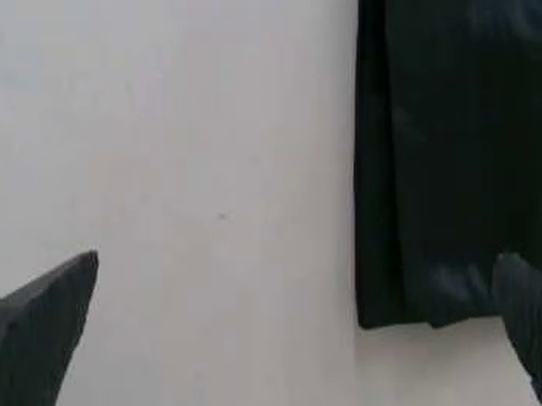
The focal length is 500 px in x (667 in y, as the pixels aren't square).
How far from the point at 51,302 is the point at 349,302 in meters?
0.46

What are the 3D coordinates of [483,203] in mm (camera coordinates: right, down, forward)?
(206, 1, 488)

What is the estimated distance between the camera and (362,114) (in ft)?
1.59

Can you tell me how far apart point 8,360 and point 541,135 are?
50.1cm

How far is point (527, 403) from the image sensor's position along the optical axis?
22.12 inches

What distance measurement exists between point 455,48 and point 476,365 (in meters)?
0.27

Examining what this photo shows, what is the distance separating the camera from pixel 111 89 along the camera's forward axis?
0.49 m

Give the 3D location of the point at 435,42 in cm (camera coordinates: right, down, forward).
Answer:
(14.8, -10.7, 46.1)

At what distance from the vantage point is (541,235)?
19.54 inches

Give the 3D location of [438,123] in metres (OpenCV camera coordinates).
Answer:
(0.157, -0.054, 0.474)

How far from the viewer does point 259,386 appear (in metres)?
0.55

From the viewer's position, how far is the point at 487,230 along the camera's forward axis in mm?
493

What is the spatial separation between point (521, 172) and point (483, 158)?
0.04 m

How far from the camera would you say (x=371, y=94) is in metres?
0.48

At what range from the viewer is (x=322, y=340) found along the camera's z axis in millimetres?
540

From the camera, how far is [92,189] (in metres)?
0.51

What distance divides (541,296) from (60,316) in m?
0.10

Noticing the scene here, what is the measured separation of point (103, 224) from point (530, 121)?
0.42 metres
